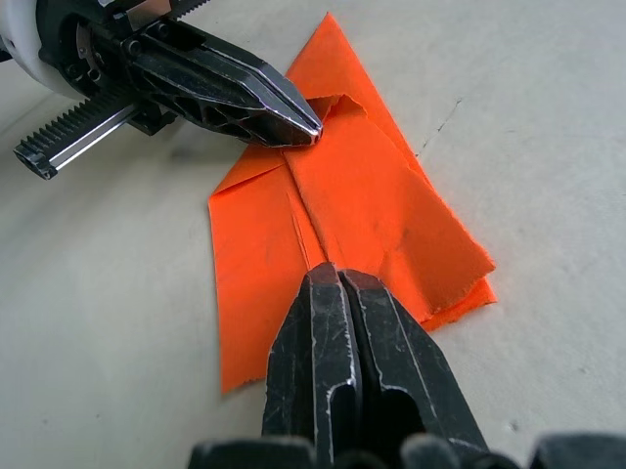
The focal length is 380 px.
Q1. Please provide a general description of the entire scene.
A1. A folded, bright orange item lies on a plain, pale grey surface. Black robotic gripping equipment with worn edges reaches in from the upper left and from the bottom of the view.

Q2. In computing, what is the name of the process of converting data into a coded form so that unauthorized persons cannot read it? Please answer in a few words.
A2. Encryption

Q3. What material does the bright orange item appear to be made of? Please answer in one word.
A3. Fabric

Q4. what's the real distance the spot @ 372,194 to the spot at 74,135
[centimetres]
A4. Roughly 11.0 centimetres.

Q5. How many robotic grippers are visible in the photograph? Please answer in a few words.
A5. Two grippers

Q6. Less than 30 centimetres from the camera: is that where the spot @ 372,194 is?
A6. Yes.

